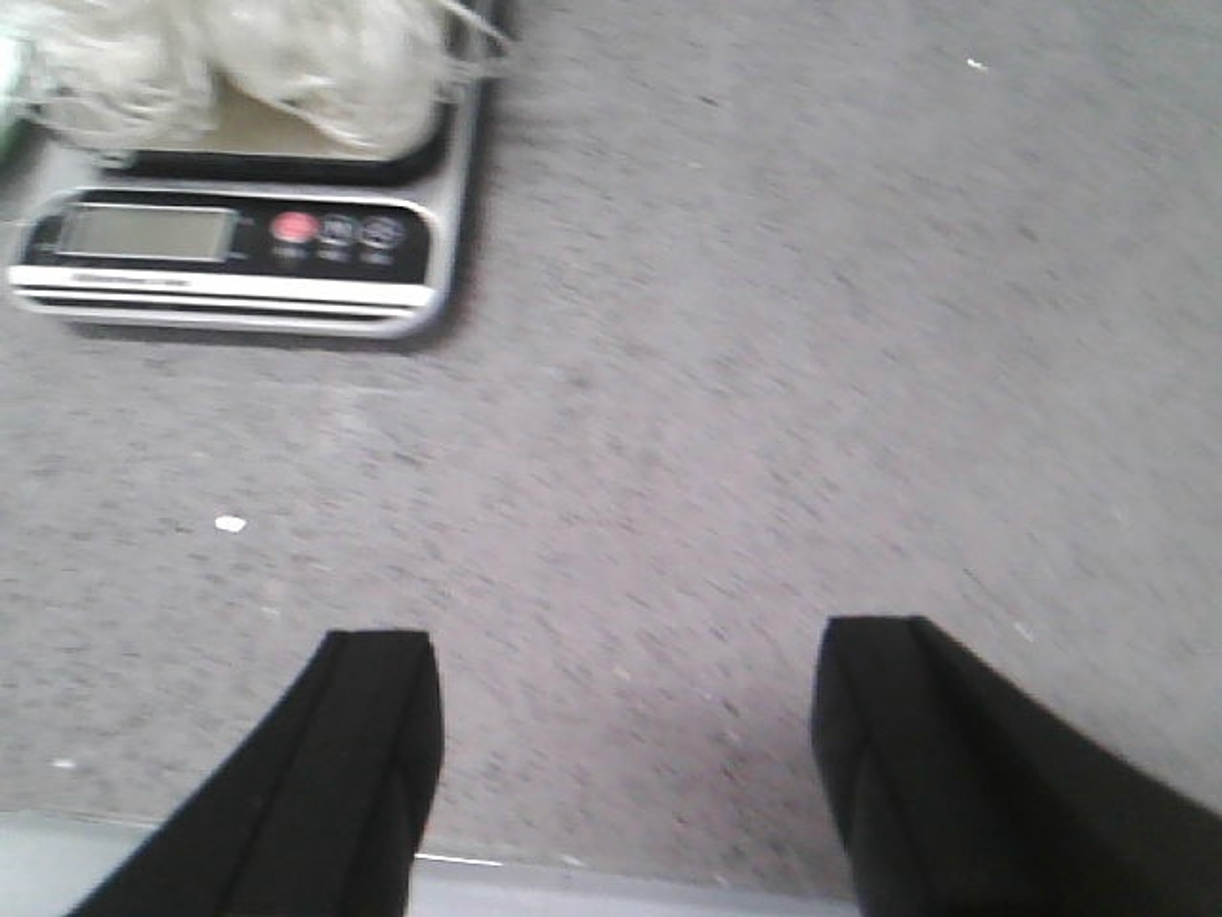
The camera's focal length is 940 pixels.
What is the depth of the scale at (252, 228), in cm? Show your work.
Actual size ≈ 14.7 cm
Edge pixels: (39, 209), (463, 209)
Size in pixels = 463 - 39 = 424 px
Depth = focal length * actual size / size in pixels = 940 * 14.7 / 424 = 32.6 cm
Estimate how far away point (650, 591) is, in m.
0.284
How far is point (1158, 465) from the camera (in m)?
0.298
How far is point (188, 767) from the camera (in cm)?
26.5
